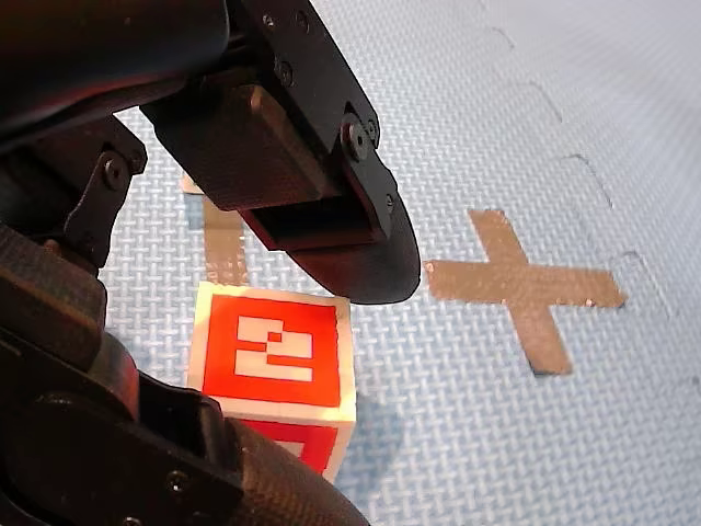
**Question:** Need depth of the surface at 468,504 from the camera.
Options: 17.1 centimeters | 28.5 centimeters | 10.3 centimeters
**Answer:** 17.1 centimeters

**Question:** Out of the surface at 450,162 and the red cube at 275,351, which one is the farther away?
Options: the red cube at 275,351 | the surface at 450,162
**Answer:** the surface at 450,162

**Question:** Is the surface at 566,442 less than 30 centimeters away from where the picture was taken?
Options: No | Yes
**Answer:** Yes

**Question:** distance from camera to the surface at 613,170?
Options: 50.2 centimeters | 15.4 centimeters | 27.8 centimeters
**Answer:** 27.8 centimeters

